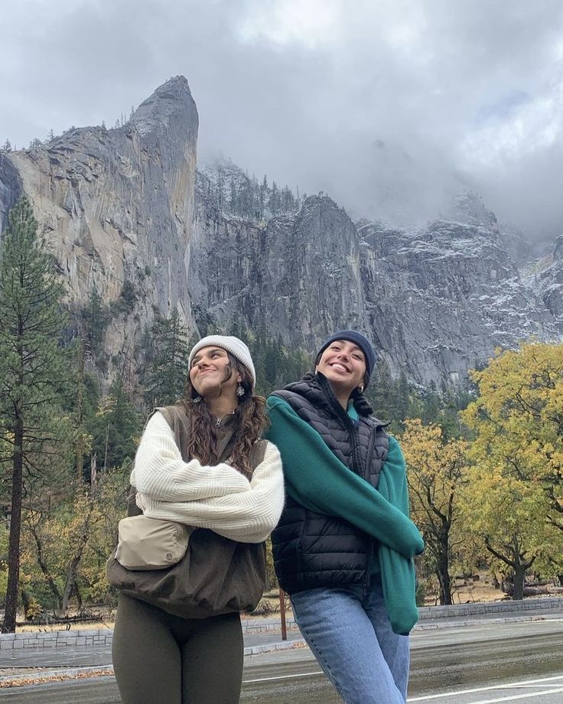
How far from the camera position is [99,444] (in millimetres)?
48844

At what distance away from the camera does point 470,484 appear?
22859mm

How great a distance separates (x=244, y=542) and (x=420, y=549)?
741mm

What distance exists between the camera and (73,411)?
4769 cm

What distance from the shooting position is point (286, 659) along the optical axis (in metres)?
11.8

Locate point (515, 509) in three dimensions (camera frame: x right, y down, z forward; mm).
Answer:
(7199, 4827, 20266)

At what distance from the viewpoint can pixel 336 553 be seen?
2.48m

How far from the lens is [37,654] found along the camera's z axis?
15250mm

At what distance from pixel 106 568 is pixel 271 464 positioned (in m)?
0.70

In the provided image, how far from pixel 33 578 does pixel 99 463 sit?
22.3 m

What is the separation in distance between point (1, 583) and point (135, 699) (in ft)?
90.7

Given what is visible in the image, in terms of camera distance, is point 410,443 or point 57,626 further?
point 410,443

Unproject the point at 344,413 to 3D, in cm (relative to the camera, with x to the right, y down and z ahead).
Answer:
(27, 26, 283)

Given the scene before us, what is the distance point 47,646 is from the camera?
652 inches

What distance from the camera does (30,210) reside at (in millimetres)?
24000

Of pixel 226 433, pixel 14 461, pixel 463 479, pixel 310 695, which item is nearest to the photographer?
pixel 226 433

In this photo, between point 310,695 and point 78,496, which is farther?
point 78,496

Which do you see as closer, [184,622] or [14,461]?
[184,622]

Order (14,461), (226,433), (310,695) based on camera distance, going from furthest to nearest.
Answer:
(14,461) > (310,695) > (226,433)

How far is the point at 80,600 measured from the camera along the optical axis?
28734 millimetres

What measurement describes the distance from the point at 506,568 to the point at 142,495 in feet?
99.8

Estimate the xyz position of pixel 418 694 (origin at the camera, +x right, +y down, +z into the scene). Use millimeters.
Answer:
(1169, 2932, 5652)

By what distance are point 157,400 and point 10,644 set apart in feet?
150
